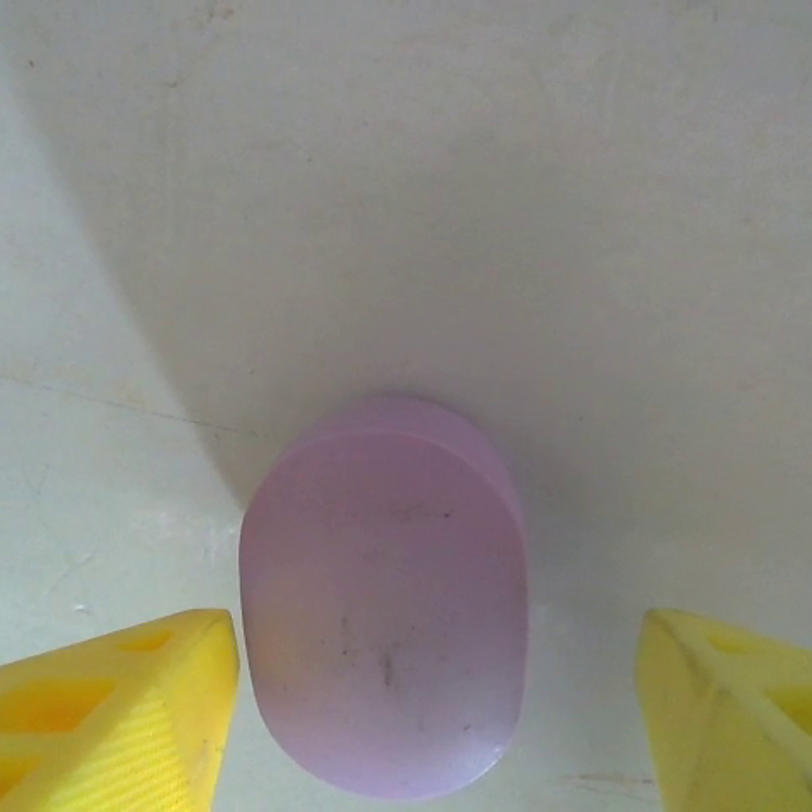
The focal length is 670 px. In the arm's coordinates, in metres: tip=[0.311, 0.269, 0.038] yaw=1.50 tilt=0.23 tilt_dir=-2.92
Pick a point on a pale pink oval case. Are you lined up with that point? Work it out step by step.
Pale pink oval case: at (384, 533)
Going straight down, the gripper lands at: (437, 643)
Offset right in the image ≈ -0.006 m
Offset up in the image ≈ 0.019 m
Image right, in the arm's axes = (cos(yaw), sin(yaw)) = (cos(1.50), sin(1.50)) = (0.071, 0.997)
Image up, in the arm's axes = (-sin(yaw), cos(yaw)) = (-0.997, 0.071)
Move = offset right · image right + offset up · image up = -0.006 · (0.071, 0.997) + 0.019 · (-0.997, 0.071) = (-0.019, -0.005) m
New position = tip + move = (0.311, 0.269) + (-0.019, -0.005) = (0.292, 0.264) m
Length of the move = √((-0.019)² + (-0.005)²) = 0.01965 m
Lined up (within 0.02 m)? 0.01965 < 0.02, so yes
